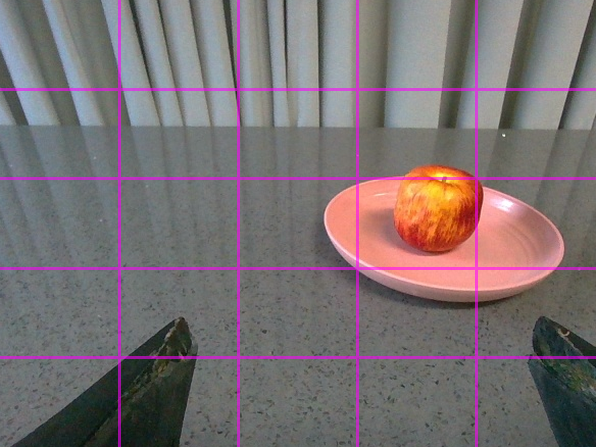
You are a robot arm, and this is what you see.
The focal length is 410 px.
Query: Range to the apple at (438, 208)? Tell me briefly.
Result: Around 12 in.
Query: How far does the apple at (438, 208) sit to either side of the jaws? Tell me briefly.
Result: About 3 in to the right.
